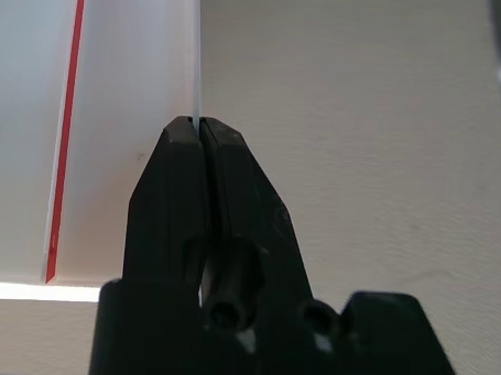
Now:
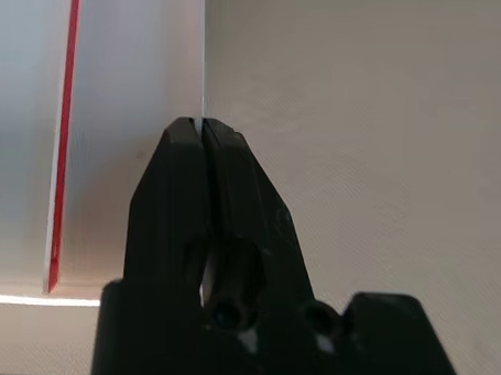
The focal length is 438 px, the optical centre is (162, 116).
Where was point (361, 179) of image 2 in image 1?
hidden
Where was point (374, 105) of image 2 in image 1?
hidden
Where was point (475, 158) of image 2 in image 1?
hidden
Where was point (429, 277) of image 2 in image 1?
hidden
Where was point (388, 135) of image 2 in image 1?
hidden
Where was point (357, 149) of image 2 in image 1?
hidden
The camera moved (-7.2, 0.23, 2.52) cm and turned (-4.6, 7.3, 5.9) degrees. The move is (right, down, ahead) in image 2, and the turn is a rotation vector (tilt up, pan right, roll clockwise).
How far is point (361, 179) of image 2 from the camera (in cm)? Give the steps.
Same point in image 1: hidden, so can't triangulate
Depth ≈ 11.7 cm
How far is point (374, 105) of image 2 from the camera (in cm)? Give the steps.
Same point in image 1: hidden, so can't triangulate
Depth ≈ 12.3 cm
